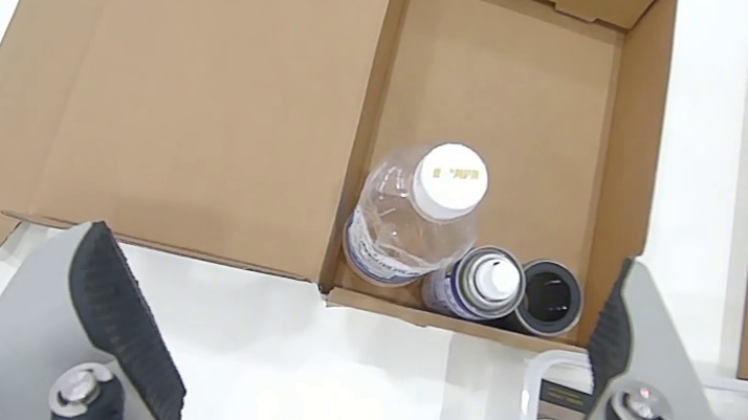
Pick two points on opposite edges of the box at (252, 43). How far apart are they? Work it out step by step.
True span ≈ 49.5 cm
Edge pixels: (16, 10), (663, 103)
Apparent span = √((663 - 16)² + (103 - 10)²) = 654 px
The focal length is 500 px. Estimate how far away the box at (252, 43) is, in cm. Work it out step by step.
Distance = focal length · true span / apparent span = 500 · 49.5 / 654 = 37.8 cm
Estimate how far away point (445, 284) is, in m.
0.328
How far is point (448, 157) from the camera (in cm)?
21.4
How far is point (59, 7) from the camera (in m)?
0.360
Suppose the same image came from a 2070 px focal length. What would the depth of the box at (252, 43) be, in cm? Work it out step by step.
Distance = focal length · true span / apparent span = 2070 · 49.5 / 654 = 156.7 cm
